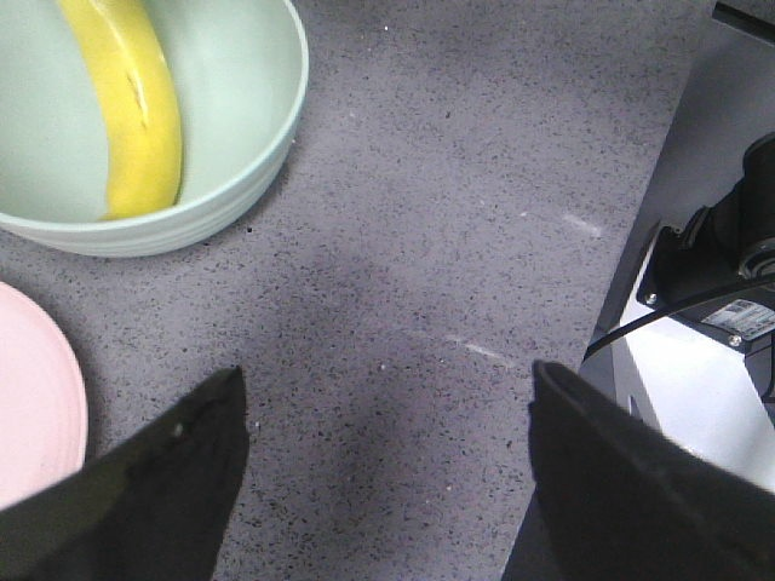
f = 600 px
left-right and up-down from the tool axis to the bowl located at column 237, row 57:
9.0 cm left, 6.3 cm up
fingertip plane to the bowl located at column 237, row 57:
30.2 cm
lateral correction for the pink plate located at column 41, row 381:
left
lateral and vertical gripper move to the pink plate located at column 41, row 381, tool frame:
17.4 cm left, 9.2 cm down
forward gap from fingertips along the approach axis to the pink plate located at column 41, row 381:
17.3 cm
